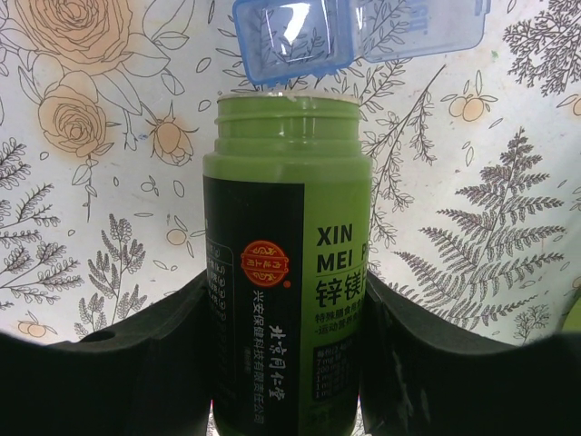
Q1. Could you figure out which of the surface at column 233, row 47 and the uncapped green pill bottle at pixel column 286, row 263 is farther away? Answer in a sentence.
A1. The surface at column 233, row 47 is the more distant one.

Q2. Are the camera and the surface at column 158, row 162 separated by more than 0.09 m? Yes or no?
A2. yes

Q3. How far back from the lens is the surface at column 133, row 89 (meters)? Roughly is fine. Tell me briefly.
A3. Maybe 0.14 m.

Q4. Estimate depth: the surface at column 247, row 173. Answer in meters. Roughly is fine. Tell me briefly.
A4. 0.08 m from the camera.

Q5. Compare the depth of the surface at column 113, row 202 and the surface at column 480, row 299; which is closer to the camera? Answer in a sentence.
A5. The surface at column 113, row 202 is nearer.

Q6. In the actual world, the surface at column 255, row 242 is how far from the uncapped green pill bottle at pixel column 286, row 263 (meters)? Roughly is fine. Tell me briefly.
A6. Around 0.01 m, point to point.

